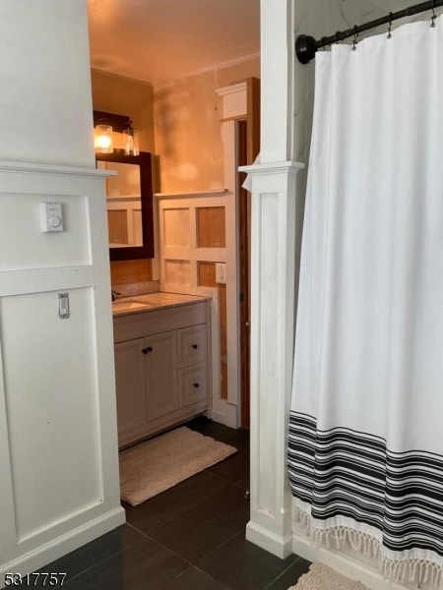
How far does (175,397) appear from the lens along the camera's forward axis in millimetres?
3150

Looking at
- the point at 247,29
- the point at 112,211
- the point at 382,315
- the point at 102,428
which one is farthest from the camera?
the point at 112,211

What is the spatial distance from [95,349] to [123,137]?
1799 millimetres

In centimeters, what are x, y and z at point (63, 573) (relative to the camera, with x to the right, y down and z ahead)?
(-63, 112, 189)

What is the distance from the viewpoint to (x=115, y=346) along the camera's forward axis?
9.06ft

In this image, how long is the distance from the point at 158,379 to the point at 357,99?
208 centimetres

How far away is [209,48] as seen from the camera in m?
2.86

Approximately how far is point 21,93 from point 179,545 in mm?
1938

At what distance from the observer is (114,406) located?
2141 mm

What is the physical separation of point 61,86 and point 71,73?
0.07 metres

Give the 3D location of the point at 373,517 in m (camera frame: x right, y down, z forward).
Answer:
(0.53, 0.78, 1.66)

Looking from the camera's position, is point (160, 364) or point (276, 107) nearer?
point (276, 107)

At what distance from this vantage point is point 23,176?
5.70ft

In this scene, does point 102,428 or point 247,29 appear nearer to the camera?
point 102,428

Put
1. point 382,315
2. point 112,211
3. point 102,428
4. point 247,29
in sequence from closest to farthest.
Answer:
point 382,315, point 102,428, point 247,29, point 112,211

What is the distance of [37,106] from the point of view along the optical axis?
1785mm

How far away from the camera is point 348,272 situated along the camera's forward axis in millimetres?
1625

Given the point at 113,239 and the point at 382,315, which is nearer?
the point at 382,315

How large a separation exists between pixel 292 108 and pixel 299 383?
1.03m

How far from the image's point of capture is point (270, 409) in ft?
6.39

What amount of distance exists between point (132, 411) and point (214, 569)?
1.17 meters

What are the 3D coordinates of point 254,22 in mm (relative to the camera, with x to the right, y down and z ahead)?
(175, -1450, 2506)

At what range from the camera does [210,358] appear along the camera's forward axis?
3357 mm
